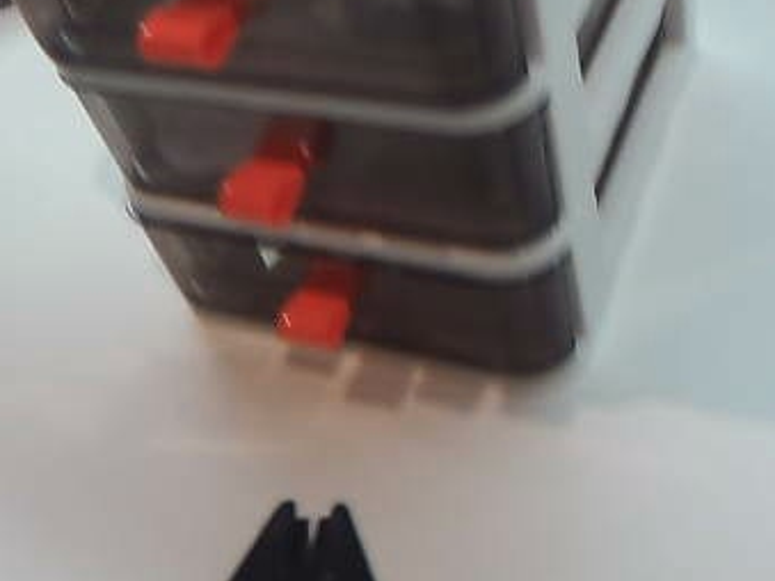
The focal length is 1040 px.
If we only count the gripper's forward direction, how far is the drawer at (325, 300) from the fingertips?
0.156 m or so.
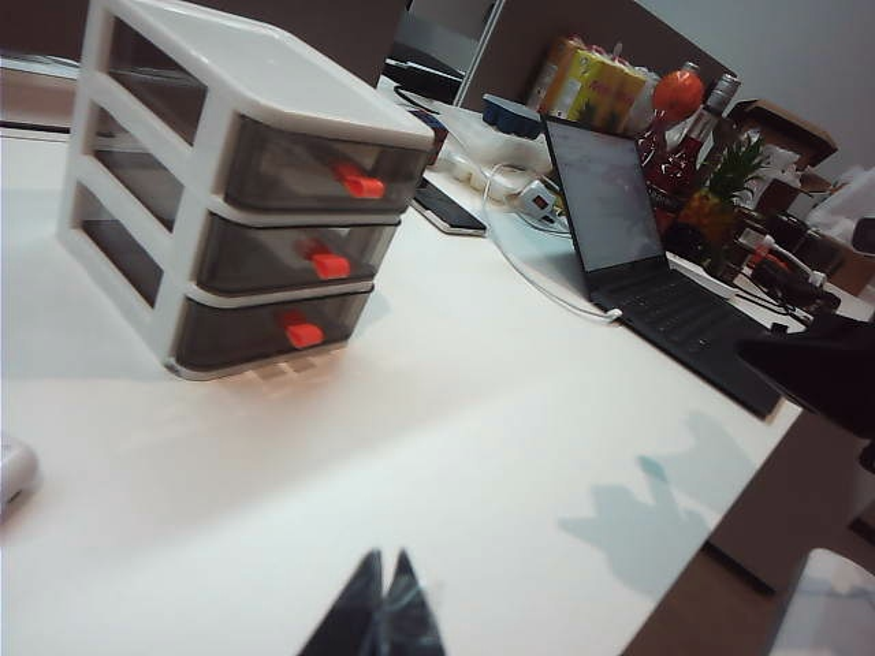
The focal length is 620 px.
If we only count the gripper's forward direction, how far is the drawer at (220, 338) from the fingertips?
0.227 m or so.
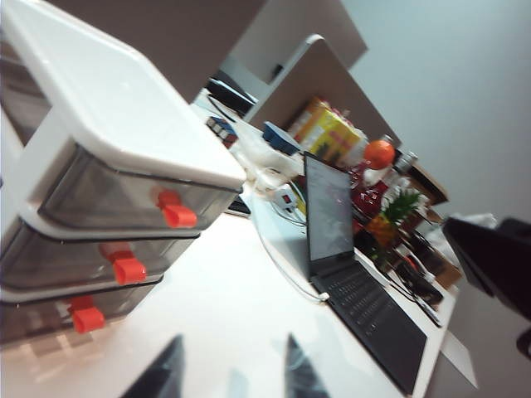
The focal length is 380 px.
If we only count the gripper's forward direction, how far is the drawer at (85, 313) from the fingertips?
0.113 m or so.
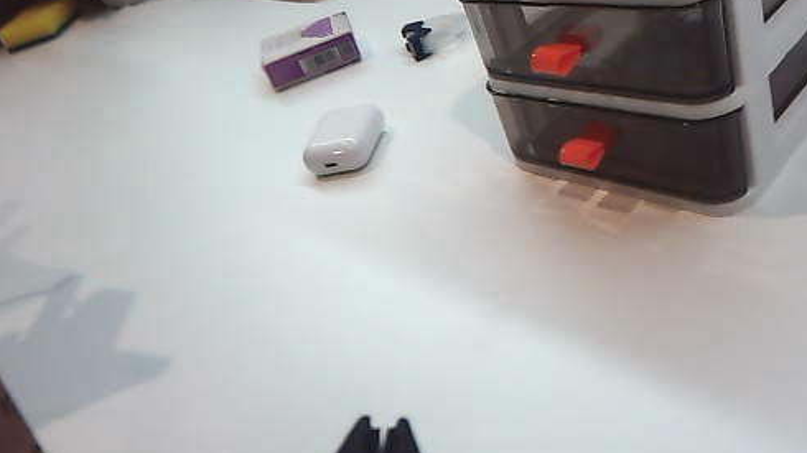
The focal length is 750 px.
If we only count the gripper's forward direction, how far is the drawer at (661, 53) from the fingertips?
0.210 m or so.
